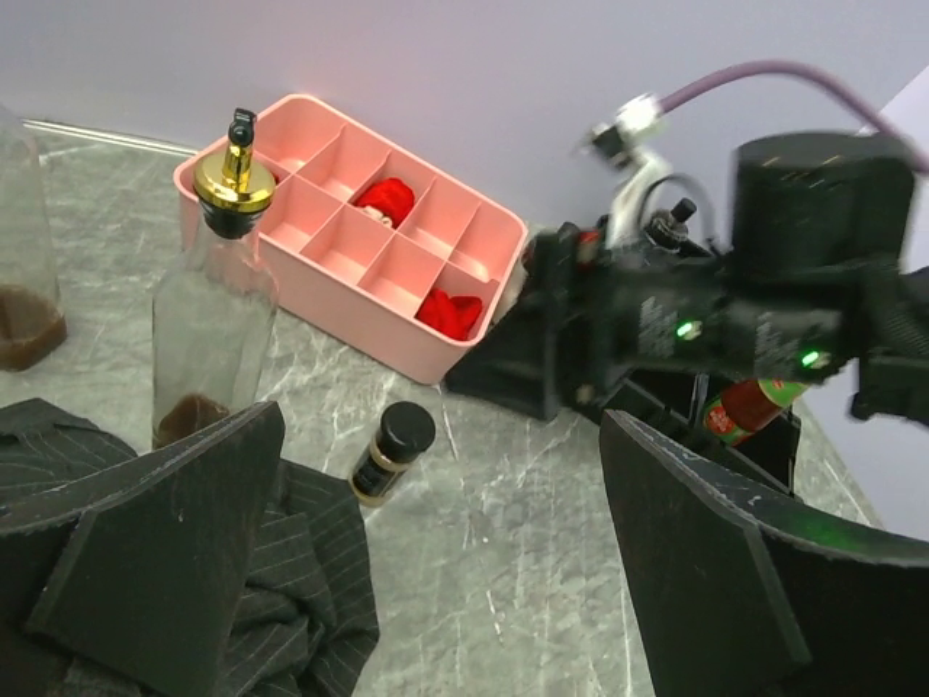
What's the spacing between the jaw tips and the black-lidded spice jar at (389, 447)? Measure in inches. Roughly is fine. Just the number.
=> 10
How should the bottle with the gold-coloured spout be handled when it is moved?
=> It should be gripped gently around its body and kept upright so that the liquid does not spill.
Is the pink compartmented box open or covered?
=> Open at the top
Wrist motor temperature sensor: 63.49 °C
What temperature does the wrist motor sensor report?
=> The wrist motor sensor reports a temperature of 63.49 °C.
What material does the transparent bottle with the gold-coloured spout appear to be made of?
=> Glass
